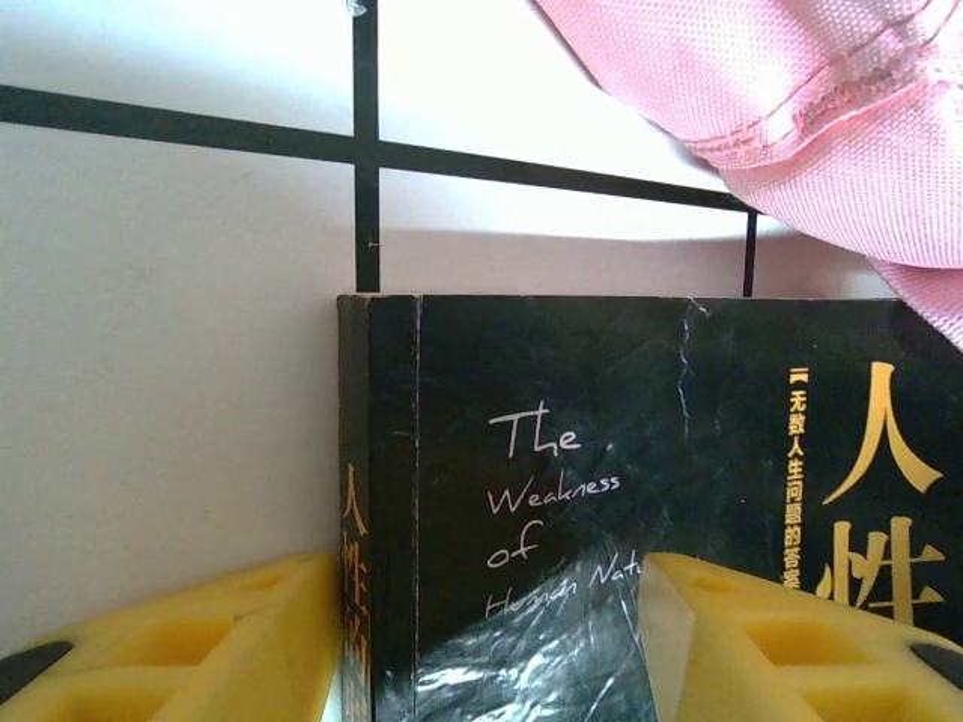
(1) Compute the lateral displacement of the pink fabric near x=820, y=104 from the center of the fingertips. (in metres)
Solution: Right 0.05 m
